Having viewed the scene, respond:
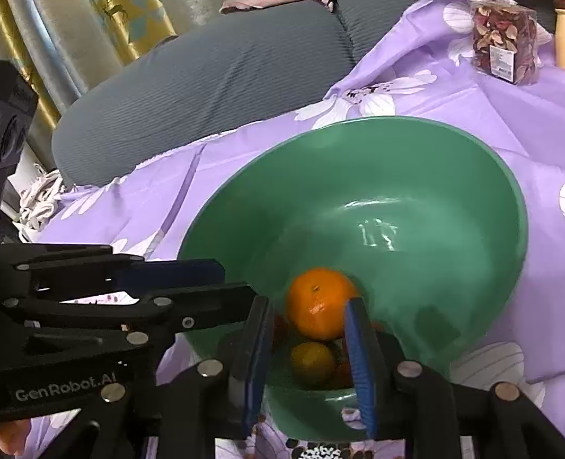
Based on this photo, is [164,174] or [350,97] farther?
[164,174]

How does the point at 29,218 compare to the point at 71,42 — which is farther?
the point at 71,42

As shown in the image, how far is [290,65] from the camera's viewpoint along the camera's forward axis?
0.519 meters

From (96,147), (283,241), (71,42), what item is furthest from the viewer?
(71,42)

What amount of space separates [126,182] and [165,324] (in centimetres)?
54.5

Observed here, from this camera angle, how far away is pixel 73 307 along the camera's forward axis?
9.5cm

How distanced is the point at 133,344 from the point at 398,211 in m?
0.215

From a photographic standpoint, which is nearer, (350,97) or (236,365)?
(236,365)

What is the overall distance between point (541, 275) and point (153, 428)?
0.749ft

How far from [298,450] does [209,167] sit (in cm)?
39.3

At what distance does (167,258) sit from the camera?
0.941 feet

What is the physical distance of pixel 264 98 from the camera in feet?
1.813

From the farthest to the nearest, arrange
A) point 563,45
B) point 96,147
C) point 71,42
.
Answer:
point 71,42 → point 96,147 → point 563,45

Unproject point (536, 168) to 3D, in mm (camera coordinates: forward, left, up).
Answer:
(206, -208, 51)

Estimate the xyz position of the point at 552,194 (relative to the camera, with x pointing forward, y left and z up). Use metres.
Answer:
(0.192, -0.214, 0.028)

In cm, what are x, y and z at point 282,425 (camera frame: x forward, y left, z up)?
(10.7, 0.1, -7.4)

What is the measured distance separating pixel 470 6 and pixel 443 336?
0.494 metres

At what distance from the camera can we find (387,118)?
22.1 centimetres

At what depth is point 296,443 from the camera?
0.151m

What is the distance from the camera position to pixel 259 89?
54.7 centimetres

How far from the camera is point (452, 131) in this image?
18.3 cm

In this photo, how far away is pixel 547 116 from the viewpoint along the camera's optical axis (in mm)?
278

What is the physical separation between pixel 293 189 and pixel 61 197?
0.717 m
